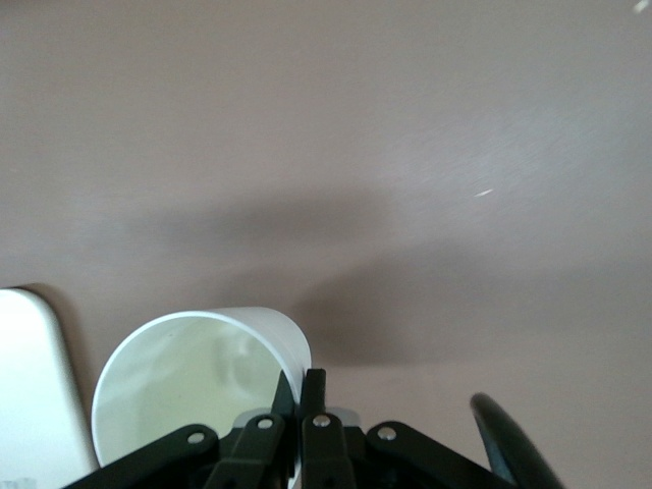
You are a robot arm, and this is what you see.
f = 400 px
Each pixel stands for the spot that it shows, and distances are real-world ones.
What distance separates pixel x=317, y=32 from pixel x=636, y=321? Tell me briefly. The straight-line distance between pixel x=317, y=32 and pixel x=636, y=321 is 25.8 centimeters.
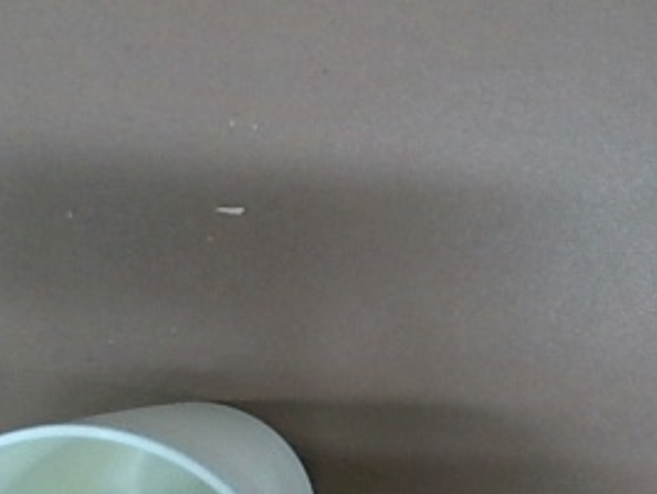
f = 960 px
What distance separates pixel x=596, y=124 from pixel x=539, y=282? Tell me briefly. The straight-line distance between pixel x=596, y=124 and pixel x=539, y=282 is 4.0 centimeters.
